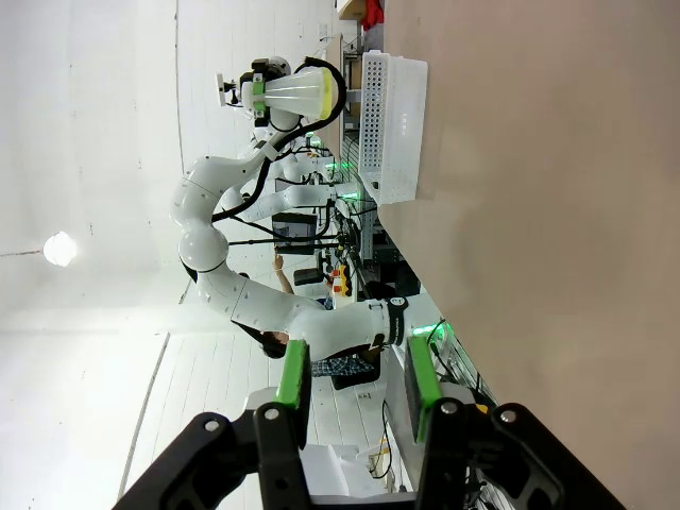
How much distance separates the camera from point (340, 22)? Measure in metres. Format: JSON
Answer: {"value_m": 3.709}
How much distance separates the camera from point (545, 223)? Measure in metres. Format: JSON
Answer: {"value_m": 0.357}
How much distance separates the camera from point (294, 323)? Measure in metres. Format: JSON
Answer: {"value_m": 0.903}
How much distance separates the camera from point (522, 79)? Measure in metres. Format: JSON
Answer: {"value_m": 0.361}
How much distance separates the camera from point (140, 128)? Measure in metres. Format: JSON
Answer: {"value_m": 3.643}
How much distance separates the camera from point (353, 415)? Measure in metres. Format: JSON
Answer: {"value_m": 2.793}
